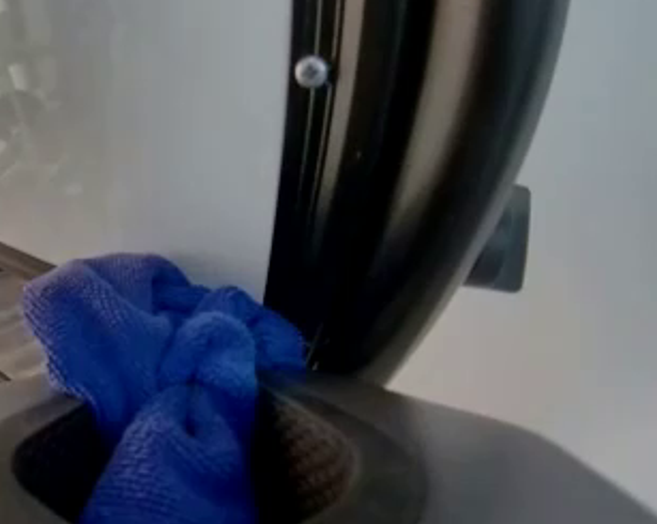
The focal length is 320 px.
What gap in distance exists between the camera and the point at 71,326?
2.55 inches

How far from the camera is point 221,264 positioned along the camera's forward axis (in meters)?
0.098

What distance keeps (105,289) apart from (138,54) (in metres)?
0.065

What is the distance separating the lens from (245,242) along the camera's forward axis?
0.295ft

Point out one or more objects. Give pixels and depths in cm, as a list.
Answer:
- blue cloth (167, 403): 7.3 cm

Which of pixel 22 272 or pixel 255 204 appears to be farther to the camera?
pixel 22 272

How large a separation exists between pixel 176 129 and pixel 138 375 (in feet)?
0.221

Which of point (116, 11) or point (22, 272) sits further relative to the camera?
point (22, 272)

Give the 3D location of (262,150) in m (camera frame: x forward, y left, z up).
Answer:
(0.073, 0.015, 0.026)

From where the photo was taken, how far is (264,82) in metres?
0.063

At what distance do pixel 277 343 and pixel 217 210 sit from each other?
47 millimetres

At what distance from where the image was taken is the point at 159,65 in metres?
0.061

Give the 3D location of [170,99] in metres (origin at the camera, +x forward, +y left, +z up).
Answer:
(0.066, 0.037, 0.040)

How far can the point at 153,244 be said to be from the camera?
9.5 centimetres

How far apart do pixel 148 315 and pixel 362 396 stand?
0.062m

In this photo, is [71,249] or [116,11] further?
[71,249]

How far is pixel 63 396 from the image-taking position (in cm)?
6.1

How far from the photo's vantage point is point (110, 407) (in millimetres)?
68
